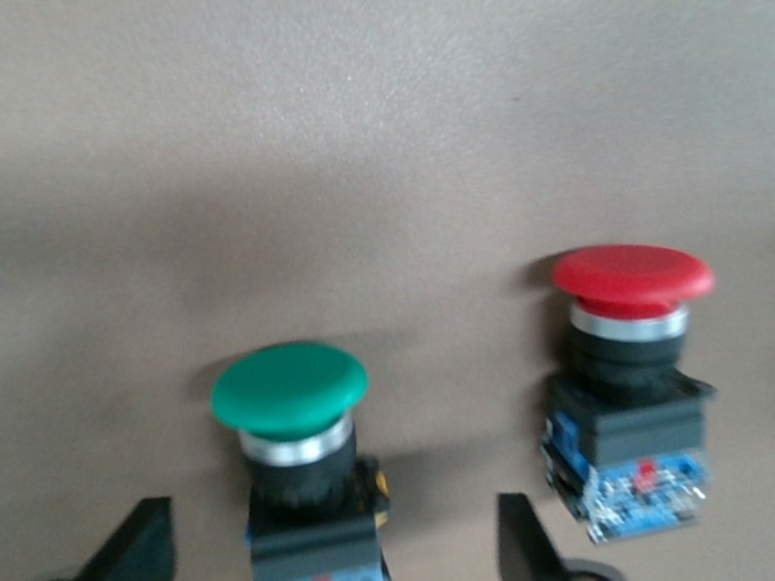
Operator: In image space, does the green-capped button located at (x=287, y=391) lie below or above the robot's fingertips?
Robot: above
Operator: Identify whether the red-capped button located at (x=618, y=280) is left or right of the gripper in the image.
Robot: right
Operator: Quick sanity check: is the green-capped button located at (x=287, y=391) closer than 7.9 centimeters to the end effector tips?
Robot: yes
